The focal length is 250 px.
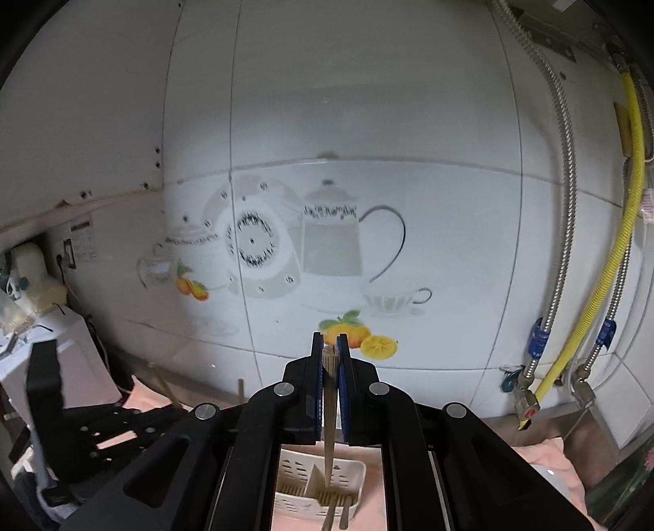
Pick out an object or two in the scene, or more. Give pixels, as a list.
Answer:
- holder (294,503)
- white appliance (70,368)
- yellow hose (597,296)

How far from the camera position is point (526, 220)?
0.677ft

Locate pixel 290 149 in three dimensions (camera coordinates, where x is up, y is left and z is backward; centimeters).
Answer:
(13.7, 3.8, -24.2)

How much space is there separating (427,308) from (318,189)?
17.8 centimetres

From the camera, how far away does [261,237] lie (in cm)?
28.3

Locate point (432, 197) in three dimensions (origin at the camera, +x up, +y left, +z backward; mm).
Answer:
(80, -107, -228)

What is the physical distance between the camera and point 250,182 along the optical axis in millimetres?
263

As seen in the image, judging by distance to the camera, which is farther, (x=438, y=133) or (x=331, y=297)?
(x=331, y=297)

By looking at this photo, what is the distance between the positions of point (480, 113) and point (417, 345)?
279 millimetres

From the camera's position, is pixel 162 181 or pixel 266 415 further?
pixel 162 181

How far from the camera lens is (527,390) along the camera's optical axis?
22.3 centimetres

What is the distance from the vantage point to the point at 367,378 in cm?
8.5

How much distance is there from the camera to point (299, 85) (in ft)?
0.698

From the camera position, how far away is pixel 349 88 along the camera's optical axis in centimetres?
20.5

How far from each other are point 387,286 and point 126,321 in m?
0.539

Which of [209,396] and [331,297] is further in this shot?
[209,396]

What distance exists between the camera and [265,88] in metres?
0.220

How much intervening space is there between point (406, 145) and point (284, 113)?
13.4 centimetres
